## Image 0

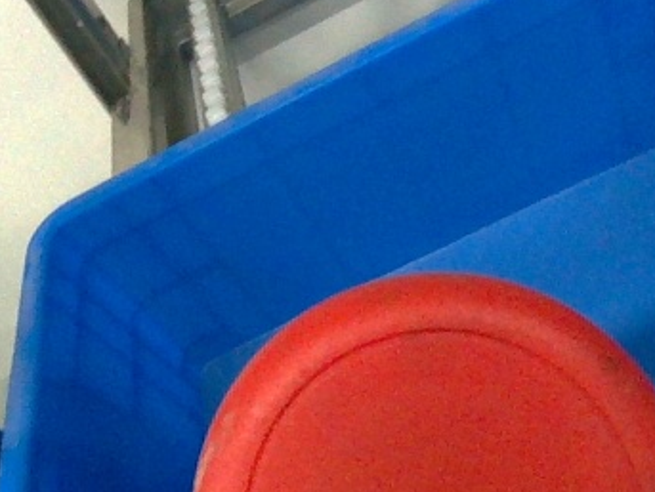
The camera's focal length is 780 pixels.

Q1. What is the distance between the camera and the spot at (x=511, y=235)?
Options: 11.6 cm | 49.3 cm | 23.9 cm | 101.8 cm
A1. 49.3 cm

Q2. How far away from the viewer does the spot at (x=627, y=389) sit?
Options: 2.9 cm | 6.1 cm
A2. 6.1 cm

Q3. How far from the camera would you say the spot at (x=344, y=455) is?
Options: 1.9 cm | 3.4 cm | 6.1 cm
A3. 6.1 cm

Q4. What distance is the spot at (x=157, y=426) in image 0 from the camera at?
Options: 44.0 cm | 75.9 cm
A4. 44.0 cm

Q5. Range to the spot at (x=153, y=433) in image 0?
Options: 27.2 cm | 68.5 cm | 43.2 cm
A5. 43.2 cm

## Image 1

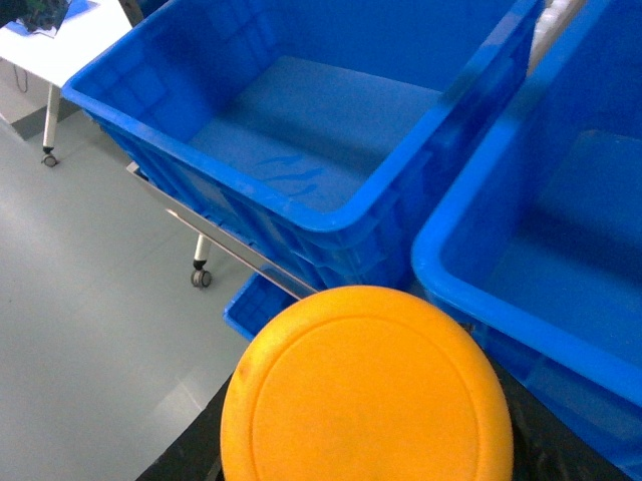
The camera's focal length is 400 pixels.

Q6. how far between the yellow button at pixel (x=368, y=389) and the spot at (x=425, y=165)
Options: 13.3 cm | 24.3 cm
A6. 24.3 cm

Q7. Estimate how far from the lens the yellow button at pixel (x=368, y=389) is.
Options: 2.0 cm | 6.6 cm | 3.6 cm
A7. 6.6 cm

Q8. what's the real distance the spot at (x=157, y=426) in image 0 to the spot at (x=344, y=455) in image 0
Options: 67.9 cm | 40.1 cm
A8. 40.1 cm

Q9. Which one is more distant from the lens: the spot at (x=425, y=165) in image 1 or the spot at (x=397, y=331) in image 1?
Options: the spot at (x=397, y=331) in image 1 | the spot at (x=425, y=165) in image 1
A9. the spot at (x=425, y=165) in image 1

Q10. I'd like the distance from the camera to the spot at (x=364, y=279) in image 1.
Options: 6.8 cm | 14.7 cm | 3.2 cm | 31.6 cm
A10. 31.6 cm

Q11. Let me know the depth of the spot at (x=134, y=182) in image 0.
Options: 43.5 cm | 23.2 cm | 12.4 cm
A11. 43.5 cm

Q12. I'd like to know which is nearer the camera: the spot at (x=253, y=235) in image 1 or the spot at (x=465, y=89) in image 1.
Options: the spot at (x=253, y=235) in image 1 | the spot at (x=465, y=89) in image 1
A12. the spot at (x=465, y=89) in image 1

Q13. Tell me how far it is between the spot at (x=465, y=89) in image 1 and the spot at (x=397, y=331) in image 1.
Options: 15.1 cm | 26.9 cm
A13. 26.9 cm

